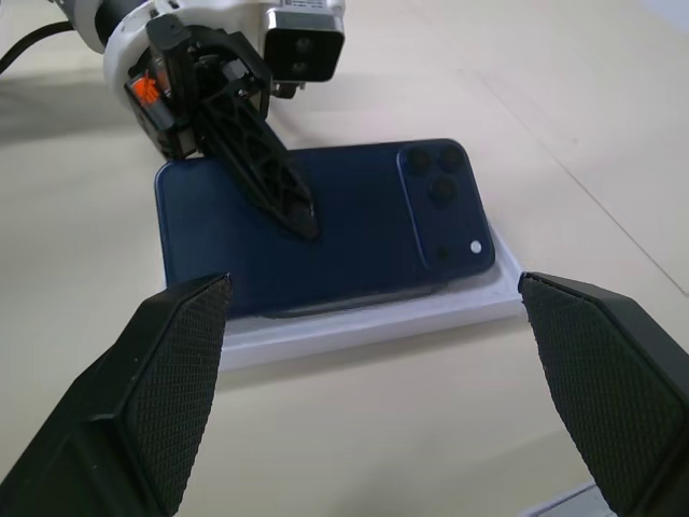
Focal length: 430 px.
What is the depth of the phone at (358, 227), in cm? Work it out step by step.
Actual size: about 16.2 cm
Opposite edges: (162, 244), (485, 217)
Apparent size = sqrt((485 - 162)^2 + (244 - 217)^2) = 324 px
Distance from the camera = focal length * actual size / apparent size = 430 * 16.2 / 324 = 21.5 cm
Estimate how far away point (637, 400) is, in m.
0.063
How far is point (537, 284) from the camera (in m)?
0.095
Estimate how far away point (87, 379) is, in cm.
6.1
